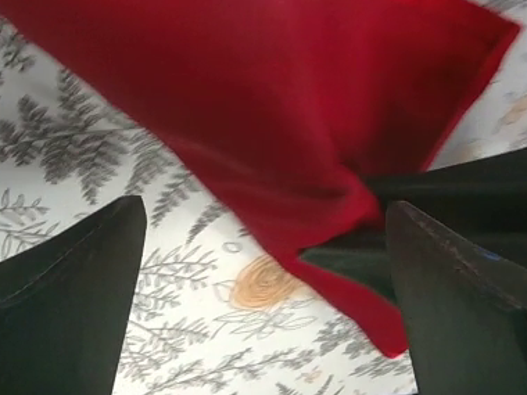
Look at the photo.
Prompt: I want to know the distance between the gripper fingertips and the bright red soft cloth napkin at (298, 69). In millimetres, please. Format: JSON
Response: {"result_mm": 40}

